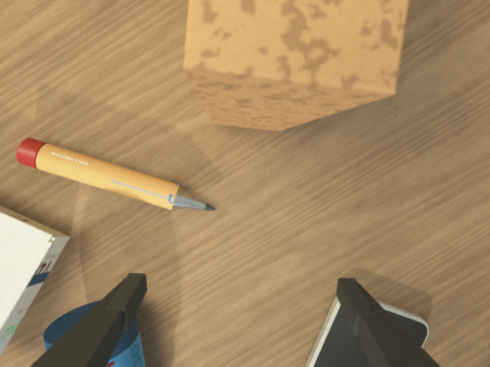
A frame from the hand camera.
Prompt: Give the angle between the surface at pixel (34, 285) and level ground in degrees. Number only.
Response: 90

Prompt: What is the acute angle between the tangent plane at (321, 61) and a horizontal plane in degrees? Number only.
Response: 0

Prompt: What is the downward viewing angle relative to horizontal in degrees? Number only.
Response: 83

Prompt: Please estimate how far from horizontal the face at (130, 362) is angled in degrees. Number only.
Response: 65

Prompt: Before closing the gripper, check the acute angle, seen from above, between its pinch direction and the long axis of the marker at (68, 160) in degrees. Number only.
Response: 17

